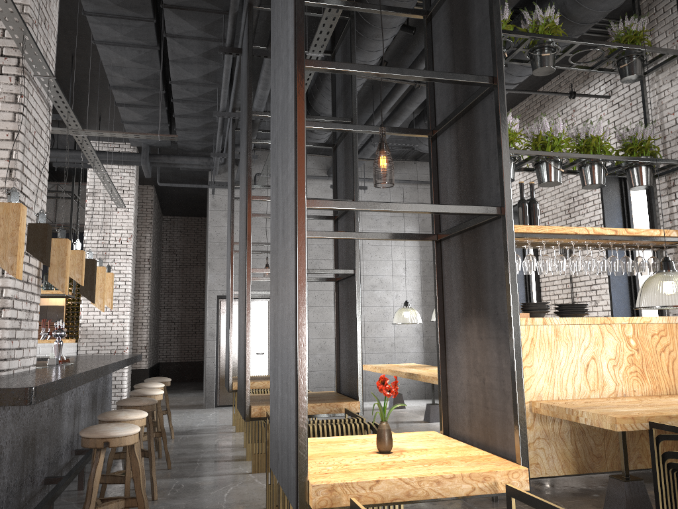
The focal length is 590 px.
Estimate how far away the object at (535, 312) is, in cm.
526.8
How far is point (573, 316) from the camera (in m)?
5.311
